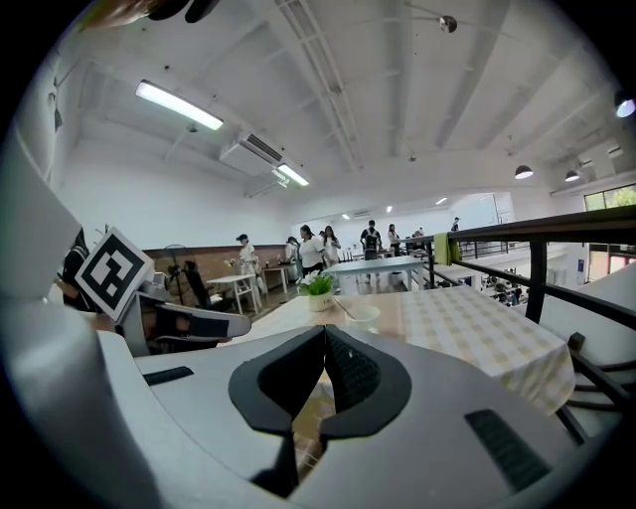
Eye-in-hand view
Depth-wise, the spot at <394, 325> or the spot at <428, 336>: which comes first? Return JSON.
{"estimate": "spot at <428, 336>"}
what is distance of the spot at <273, 242> to the camera
In feet, please. Return JSON.
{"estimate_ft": 10.6}
If I'm looking through this camera, how far away is the spot at <304, 182> in feet? Return JSON.
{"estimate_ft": 8.4}
What's the camera depth reading for the spot at <349, 207> in feet? Return JSON.
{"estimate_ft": 10.5}
the depth at the spot at <413, 223> in feet? Return JSON.
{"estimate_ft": 11.5}
Find the distance between the spot at <289, 271> and the camera. In feet, please. Return JSON.
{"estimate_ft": 11.5}
Say how far the spot at <273, 242> is from the spot at <394, 325>. In feet, please. Return JSON.
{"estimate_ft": 10.5}
